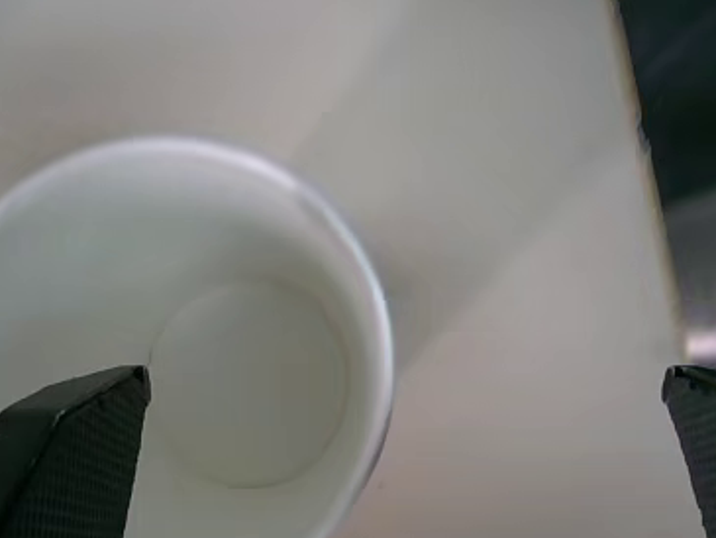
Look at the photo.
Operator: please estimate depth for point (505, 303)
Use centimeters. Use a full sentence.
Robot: The distance between the lens and point (505, 303) is 20.5 centimeters.
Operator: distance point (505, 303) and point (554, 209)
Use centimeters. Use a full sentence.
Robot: Between point (505, 303) and point (554, 209), the distance is 2.8 centimeters.
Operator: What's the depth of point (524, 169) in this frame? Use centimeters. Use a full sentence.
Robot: The camera sees point (524, 169) at a depth of 21.0 centimeters.
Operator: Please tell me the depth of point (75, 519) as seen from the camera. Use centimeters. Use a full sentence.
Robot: Point (75, 519) has a depth from the camera of 7.4 centimeters.
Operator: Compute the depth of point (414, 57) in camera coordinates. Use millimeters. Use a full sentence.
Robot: Measured from the camera, point (414, 57) is 214 millimeters away.
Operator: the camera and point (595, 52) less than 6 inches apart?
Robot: Nope.
